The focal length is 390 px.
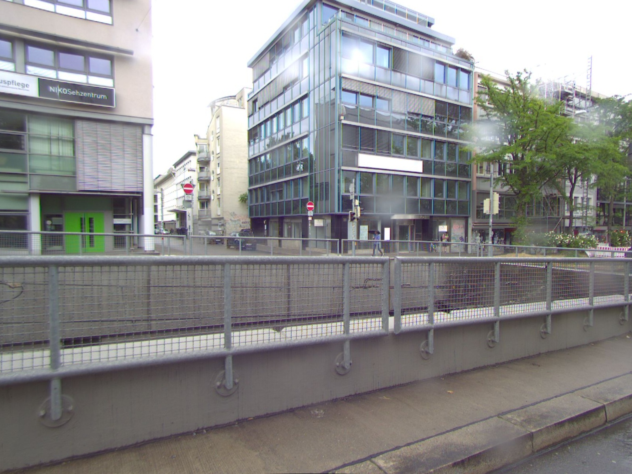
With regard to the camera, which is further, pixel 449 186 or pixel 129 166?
pixel 449 186

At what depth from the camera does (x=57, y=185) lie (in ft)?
63.0

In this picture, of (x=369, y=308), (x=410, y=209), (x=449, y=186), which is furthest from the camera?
(x=449, y=186)

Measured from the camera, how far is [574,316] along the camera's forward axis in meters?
5.12

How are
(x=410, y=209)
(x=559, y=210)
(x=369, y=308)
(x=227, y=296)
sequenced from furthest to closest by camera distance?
(x=559, y=210), (x=410, y=209), (x=369, y=308), (x=227, y=296)

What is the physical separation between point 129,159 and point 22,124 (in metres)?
4.67

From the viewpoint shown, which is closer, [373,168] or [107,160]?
[107,160]

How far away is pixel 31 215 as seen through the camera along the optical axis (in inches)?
732

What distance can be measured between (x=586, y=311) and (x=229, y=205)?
2006 inches

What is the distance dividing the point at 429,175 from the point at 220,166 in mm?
30638

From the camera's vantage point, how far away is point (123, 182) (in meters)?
20.4

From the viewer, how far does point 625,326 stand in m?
5.84

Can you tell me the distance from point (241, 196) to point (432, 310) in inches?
1667

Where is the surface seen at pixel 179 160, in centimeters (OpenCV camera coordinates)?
(-2767, -1490, 7934)

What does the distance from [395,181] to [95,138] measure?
84.1ft

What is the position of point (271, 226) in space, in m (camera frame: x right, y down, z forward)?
(-4.41, -1.04, 38.61)

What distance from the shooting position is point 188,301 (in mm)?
10418

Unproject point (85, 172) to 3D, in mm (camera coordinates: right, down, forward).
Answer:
(-11634, -3151, 19634)

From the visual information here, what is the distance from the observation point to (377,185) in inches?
1211

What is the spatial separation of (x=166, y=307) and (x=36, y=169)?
45.1ft

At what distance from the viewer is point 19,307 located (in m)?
8.52

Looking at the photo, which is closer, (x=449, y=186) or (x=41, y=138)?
(x=41, y=138)

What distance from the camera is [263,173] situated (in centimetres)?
3874
